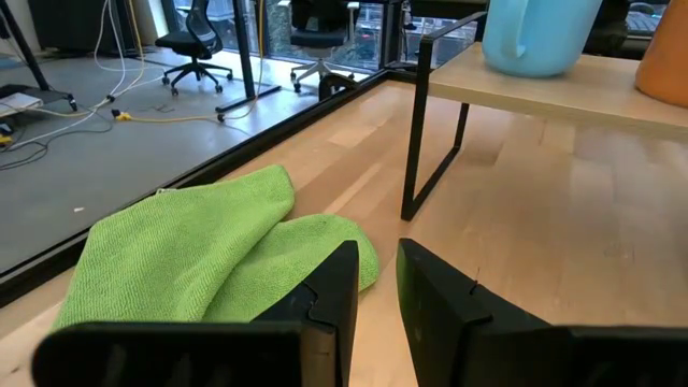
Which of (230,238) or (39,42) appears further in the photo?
(39,42)

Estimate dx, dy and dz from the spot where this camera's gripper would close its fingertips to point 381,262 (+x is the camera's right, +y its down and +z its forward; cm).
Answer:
(2.2, 4.2, 21.6)

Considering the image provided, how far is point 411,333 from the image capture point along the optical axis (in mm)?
88

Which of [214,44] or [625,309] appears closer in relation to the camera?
[625,309]

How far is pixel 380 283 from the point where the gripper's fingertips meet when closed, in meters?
0.204

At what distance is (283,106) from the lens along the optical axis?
330.4 cm

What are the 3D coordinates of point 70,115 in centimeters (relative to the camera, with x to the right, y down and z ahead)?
(-240.8, -71.2, 299.3)

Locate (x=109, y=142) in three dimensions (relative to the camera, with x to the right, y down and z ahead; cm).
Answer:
(-178.1, -41.1, 257.9)

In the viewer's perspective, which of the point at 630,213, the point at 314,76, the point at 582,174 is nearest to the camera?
the point at 630,213

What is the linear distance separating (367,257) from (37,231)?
6.975ft

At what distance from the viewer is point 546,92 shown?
274 mm

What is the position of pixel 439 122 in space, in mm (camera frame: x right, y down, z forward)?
(162, -132, 610)

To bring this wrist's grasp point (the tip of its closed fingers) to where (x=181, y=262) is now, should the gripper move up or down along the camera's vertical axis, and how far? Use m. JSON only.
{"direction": "down", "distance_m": 0.035}

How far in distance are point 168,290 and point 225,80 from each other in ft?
13.090

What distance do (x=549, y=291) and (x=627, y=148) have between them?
38.6 cm

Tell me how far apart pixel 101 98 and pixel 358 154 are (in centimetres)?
376.8

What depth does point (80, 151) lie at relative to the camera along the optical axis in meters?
2.451

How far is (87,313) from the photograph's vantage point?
244 mm

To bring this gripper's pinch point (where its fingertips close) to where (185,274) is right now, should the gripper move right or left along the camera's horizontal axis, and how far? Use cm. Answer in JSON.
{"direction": "left", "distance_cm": 13.8}

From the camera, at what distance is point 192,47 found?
341.4 cm

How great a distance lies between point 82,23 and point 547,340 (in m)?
5.385

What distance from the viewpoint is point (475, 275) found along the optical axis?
31.5 centimetres

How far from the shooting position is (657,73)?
0.860 feet

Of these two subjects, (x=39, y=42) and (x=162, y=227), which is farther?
(x=39, y=42)

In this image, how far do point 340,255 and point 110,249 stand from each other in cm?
27.7

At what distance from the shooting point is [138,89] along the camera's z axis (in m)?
3.582

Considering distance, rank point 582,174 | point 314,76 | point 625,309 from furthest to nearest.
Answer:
1. point 314,76
2. point 582,174
3. point 625,309
